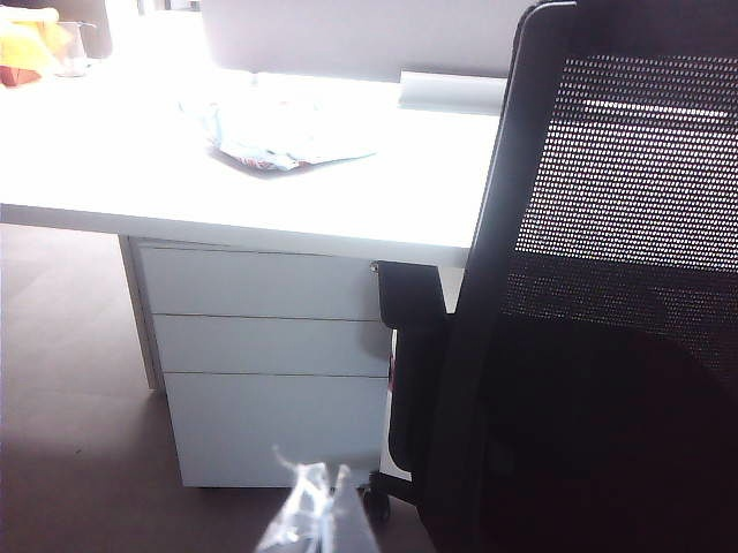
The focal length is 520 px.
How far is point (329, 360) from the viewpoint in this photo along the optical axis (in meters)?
0.953

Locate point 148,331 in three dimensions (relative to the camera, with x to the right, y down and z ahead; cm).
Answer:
(-55.9, 12.9, 127.4)

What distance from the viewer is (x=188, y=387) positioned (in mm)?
995

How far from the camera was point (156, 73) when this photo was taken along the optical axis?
3.851ft

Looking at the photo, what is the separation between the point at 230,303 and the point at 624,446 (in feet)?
2.069

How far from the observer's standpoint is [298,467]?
110.5 cm

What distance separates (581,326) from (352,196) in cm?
29.6

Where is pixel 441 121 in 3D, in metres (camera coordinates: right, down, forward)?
(0.114, -0.287, 0.961)

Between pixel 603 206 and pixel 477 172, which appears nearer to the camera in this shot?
pixel 603 206

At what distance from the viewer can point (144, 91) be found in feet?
3.330

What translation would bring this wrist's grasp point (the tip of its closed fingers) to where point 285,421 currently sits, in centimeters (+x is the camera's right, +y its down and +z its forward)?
(-17.5, 24.5, 94.1)

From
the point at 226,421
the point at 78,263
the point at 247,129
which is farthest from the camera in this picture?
the point at 78,263

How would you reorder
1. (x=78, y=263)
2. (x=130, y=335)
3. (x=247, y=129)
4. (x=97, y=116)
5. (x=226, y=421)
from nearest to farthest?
1. (x=247, y=129)
2. (x=97, y=116)
3. (x=226, y=421)
4. (x=130, y=335)
5. (x=78, y=263)

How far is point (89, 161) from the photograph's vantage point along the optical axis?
2.189 feet

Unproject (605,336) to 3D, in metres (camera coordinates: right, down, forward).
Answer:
(0.209, 0.054, 0.484)

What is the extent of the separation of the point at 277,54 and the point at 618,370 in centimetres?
94.1

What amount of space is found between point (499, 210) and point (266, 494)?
0.949 m

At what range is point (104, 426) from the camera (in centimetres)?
127.6

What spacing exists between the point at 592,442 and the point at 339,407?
56.6 cm

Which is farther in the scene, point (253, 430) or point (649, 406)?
point (253, 430)

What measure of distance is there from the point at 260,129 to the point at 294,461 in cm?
70.4

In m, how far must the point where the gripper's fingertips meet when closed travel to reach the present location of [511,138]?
0.347

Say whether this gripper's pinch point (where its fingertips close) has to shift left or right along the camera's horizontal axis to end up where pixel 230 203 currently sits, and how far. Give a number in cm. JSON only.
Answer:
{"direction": "left", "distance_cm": 15.7}

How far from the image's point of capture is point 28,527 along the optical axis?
1048mm

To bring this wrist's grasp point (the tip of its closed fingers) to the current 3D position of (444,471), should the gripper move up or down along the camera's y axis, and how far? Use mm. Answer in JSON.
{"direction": "down", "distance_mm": 155}

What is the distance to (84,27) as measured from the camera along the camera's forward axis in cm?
113.5
